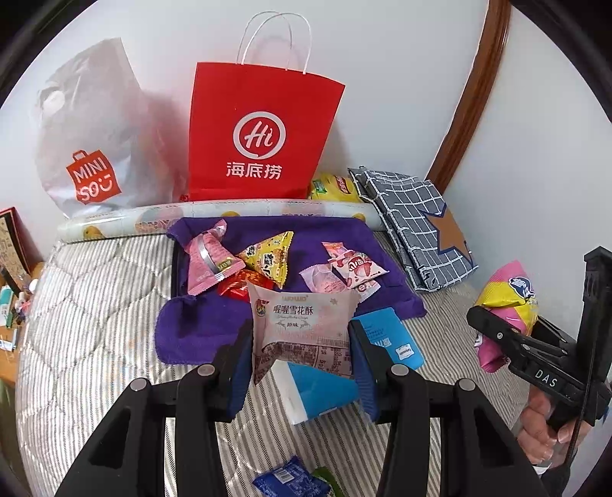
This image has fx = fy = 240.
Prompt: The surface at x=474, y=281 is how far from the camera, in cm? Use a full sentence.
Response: In camera coordinates, the surface at x=474, y=281 has a depth of 56.8 cm.

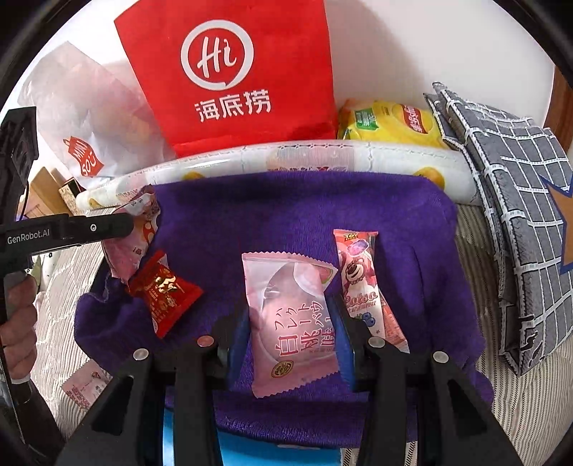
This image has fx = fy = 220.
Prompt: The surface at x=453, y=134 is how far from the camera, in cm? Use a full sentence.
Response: In camera coordinates, the surface at x=453, y=134 has a depth of 19.1 cm.

